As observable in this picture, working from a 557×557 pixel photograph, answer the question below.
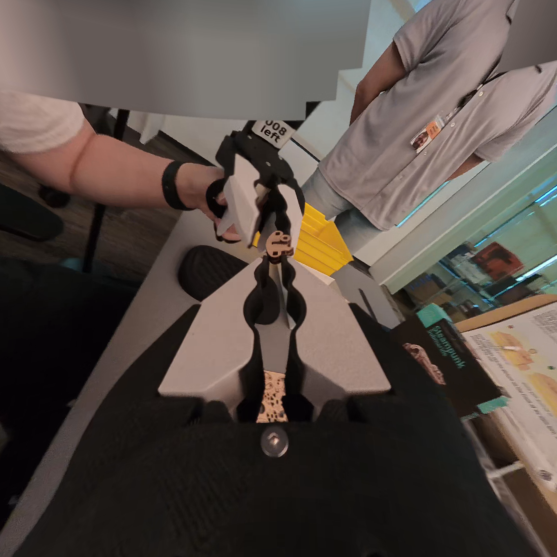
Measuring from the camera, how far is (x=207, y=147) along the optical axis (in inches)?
98.83

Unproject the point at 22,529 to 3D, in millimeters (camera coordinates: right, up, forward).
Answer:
(-160, -157, 146)

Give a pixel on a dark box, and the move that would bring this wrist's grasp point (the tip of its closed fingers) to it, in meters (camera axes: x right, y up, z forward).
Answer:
(446, 361), offset (0.308, -0.165, 0.273)

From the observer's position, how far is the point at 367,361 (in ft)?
0.235

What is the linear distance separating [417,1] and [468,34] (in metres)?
2.295

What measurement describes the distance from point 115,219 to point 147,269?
1.286 ft

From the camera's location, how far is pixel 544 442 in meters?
0.355

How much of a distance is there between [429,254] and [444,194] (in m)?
0.805

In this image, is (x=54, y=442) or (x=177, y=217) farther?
(x=177, y=217)

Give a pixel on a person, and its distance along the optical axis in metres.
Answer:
[422,120], 0.771 metres

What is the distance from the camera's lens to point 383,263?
3603 mm

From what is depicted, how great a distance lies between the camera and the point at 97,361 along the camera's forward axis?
0.348 m

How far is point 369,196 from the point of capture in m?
0.957

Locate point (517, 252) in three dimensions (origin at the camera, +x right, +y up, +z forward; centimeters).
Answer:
(400.0, 42.9, 390.4)

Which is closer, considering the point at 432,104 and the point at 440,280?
the point at 432,104

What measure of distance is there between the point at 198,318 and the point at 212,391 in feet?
0.102

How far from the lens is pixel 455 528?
39mm

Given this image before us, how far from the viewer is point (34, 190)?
112.1 cm

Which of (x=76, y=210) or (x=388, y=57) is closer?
(x=388, y=57)

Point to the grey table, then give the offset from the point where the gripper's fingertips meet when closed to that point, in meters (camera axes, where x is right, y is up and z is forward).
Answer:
[156, 301], offset (-0.158, -0.044, 0.154)
